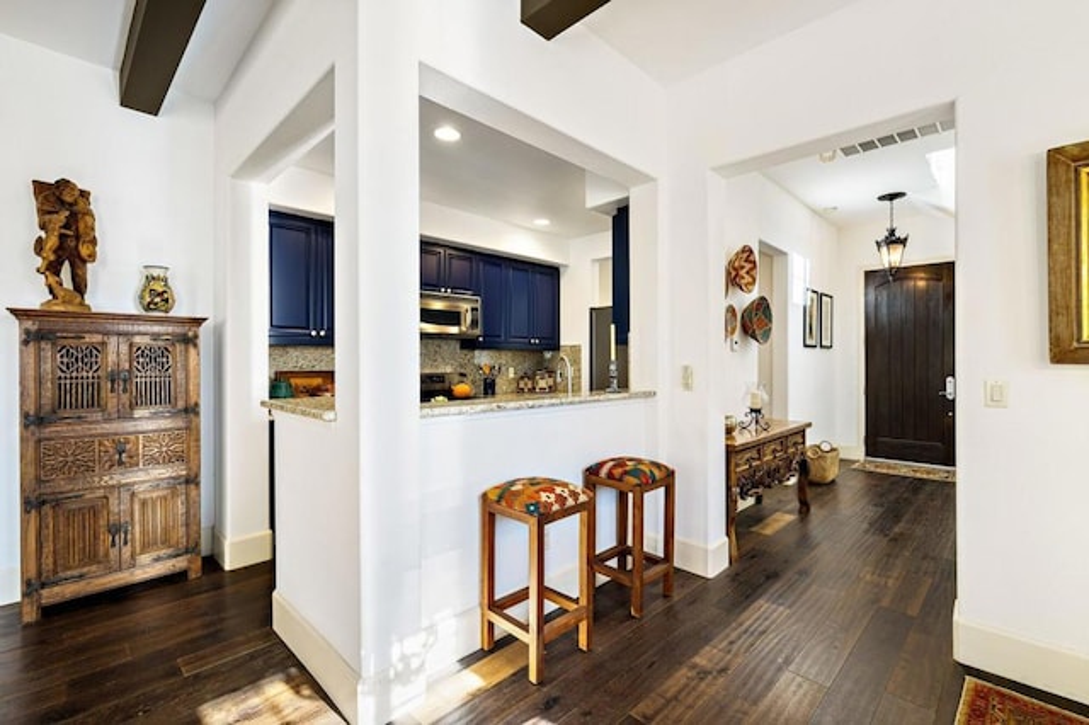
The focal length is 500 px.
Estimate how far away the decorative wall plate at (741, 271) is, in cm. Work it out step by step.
Edges: (744, 244), (744, 293)
True size ≈ 37.4 cm
Size in the image = 293 − 244 = 49 px
Distance = focal length × true size ÷ size in the image = 500 × 37.4 ÷ 49 = 381.6 cm
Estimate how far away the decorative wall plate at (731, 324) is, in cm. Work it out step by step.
Edges: (731, 304), (731, 339)
True size ≈ 26.7 cm
Size in the image = 339 − 304 = 35 px
Distance = focal length × true size ÷ size in the image = 500 × 26.7 ÷ 35 = 381.4 cm
